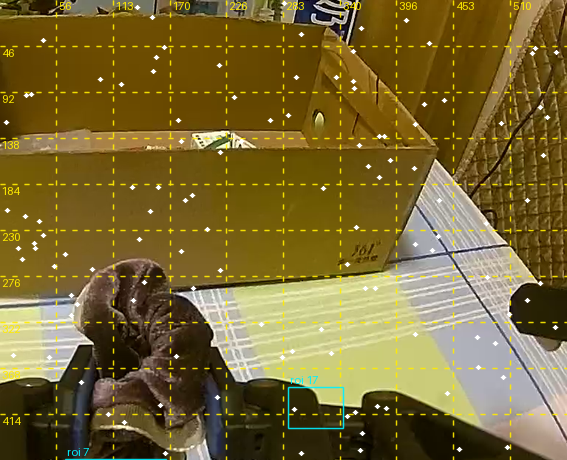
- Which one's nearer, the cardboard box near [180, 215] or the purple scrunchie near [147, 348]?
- The purple scrunchie.
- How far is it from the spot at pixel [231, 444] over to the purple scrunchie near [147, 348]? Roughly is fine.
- 2 inches.
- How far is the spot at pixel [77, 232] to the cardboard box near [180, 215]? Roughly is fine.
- 3 inches.
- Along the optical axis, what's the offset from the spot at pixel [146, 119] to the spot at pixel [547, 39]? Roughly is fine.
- 13 inches.
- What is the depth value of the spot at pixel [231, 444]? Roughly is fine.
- 4 inches.
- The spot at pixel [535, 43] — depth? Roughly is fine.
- 35 inches.
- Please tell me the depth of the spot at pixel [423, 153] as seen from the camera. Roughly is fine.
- 15 inches.
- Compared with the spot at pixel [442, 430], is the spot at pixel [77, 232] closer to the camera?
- No.
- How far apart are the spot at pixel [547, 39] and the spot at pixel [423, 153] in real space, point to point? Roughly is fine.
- 27 inches.
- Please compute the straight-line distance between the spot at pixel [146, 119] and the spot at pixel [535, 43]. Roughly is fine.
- 29 inches.
